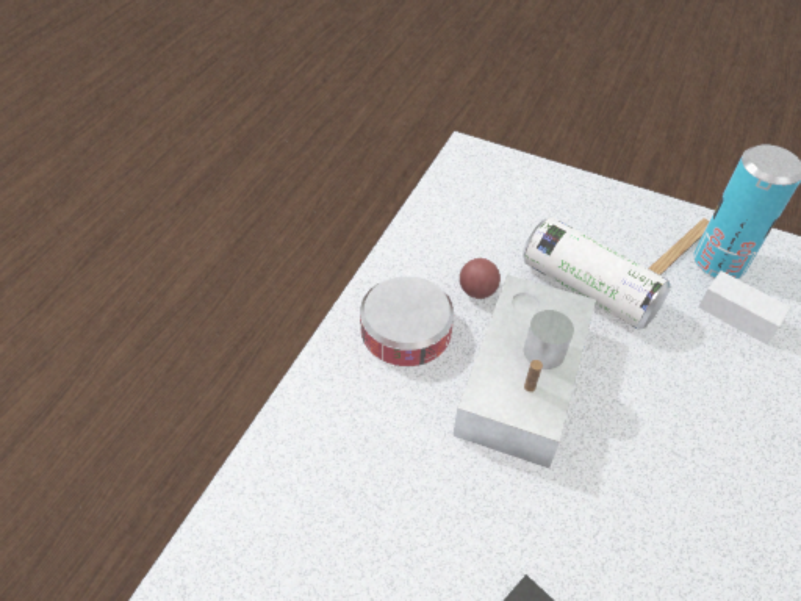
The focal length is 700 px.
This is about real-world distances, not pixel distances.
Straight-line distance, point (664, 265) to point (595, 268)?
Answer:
108 millimetres
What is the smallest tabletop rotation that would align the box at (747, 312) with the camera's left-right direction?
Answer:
40°
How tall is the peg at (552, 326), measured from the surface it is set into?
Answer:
35 millimetres
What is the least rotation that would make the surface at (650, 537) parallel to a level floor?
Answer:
0°
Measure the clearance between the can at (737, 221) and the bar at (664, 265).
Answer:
6 millimetres
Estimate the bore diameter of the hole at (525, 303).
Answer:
25 millimetres
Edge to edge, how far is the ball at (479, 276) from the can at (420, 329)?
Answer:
24 millimetres
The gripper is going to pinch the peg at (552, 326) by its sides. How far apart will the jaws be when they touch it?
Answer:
35 millimetres
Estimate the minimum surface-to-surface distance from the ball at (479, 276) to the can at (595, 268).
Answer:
32 millimetres
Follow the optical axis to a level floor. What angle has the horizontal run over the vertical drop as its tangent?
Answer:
40°
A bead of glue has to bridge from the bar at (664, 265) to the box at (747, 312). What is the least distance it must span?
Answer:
45 millimetres
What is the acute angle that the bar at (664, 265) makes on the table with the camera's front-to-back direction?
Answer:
44°
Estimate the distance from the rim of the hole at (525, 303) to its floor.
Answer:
3 millimetres
